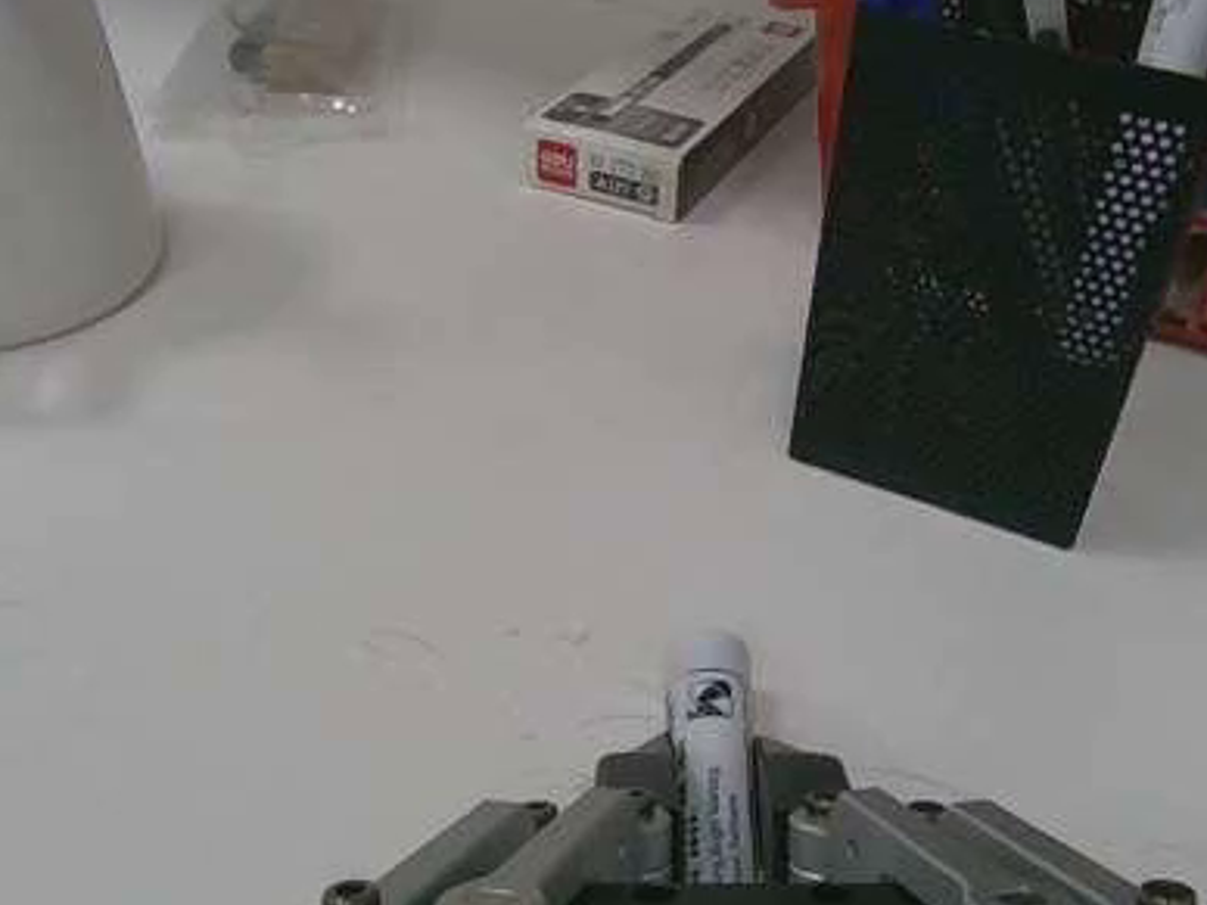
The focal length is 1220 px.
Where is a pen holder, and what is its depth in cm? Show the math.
Pixel: (993, 256)
Opposite edges: (832, 162), (1163, 270)
Apparent size = sqrt((1163 - 832)^2 + (270 - 162)^2) = 348 px
Physical size: about 6.9 cm
Depth = focal length * physical size / apparent size = 1220 * 6.9 / 348 = 24.2 cm
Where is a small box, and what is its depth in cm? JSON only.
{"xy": [670, 113], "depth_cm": 40.7}
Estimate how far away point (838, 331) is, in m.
0.275
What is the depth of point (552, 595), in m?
0.262
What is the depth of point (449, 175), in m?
0.413
